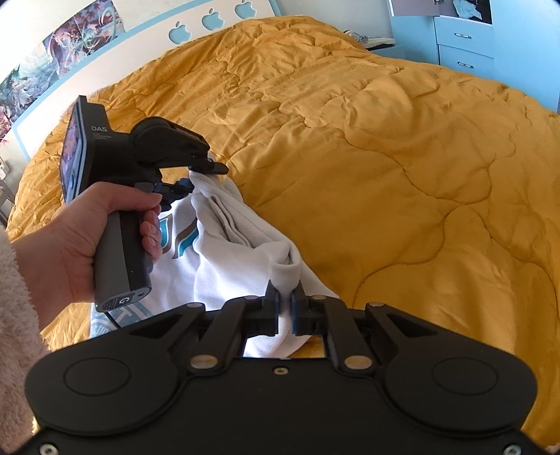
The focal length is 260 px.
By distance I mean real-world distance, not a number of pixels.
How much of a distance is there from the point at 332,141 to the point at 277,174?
8.7cm

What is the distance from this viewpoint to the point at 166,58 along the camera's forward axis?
75.9cm

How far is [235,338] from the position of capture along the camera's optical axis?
67 mm

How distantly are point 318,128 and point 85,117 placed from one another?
323 mm

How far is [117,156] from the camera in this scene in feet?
0.580

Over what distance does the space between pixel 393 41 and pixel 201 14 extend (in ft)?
3.164

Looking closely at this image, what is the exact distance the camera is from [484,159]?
9.42 inches

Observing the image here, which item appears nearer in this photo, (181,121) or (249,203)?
(249,203)

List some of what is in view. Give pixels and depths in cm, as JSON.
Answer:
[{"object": "quilt", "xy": [385, 158], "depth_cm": 28.4}, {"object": "sweatshirt", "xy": [238, 242], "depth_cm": 19.5}]

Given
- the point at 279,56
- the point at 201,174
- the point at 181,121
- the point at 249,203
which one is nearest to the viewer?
the point at 201,174

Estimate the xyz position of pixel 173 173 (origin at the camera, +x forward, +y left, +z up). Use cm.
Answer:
(45.8, 20.5, 9.7)

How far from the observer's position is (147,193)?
18.9cm

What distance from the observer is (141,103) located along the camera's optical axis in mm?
751

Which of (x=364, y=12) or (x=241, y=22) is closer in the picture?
(x=241, y=22)

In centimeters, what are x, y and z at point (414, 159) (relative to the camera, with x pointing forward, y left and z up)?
(27.1, -15.6, 7.6)

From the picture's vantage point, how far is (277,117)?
46.9 centimetres

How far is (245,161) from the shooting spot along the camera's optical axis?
0.397m

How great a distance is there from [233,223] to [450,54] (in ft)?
5.260
